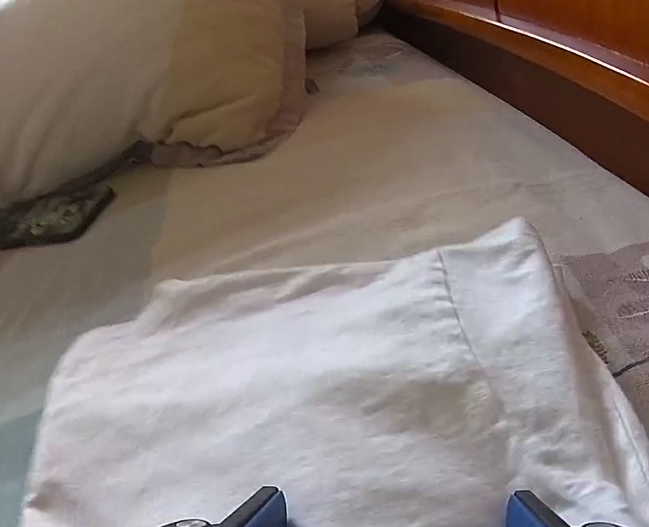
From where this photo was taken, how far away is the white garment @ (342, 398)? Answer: About 0.193 metres
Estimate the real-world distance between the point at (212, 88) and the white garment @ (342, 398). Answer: About 0.391 metres
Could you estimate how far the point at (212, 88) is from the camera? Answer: About 0.498 metres
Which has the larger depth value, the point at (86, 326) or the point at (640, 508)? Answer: The point at (86, 326)
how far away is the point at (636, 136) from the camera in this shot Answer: About 0.312 metres
